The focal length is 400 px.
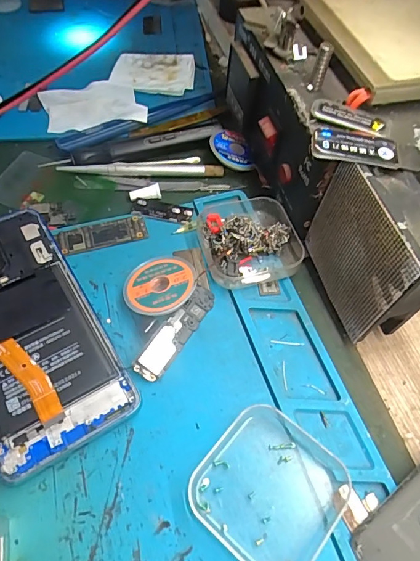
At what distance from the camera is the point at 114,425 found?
0.211 meters

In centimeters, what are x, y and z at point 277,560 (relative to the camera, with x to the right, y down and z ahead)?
(3.1, 12.8, 18.4)

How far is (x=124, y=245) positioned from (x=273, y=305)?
0.359ft

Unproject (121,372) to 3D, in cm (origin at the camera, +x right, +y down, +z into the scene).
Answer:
(-4.9, 5.1, 22.3)

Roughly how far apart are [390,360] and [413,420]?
0.036 m

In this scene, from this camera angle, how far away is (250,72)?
27.1 centimetres

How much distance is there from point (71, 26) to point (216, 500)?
458 mm

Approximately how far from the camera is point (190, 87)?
1.189 feet

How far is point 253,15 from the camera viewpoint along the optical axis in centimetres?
29.3

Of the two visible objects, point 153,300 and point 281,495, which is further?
point 153,300

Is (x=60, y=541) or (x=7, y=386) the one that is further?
(x=7, y=386)

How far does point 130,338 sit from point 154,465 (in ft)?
0.238

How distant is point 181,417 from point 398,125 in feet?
0.660

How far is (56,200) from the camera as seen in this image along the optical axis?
0.302 meters

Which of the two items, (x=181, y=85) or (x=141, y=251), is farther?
(x=181, y=85)

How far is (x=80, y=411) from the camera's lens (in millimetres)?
213

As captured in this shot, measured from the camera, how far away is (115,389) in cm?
22.0

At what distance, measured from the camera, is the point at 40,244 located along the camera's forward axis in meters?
0.262

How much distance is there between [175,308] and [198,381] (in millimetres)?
44

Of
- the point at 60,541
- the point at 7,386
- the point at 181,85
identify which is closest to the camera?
the point at 60,541

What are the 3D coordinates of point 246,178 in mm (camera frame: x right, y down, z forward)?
(28, -79, 313)

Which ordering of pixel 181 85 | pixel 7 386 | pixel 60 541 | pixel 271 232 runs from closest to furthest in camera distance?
pixel 60 541 → pixel 7 386 → pixel 271 232 → pixel 181 85

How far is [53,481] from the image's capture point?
0.199m
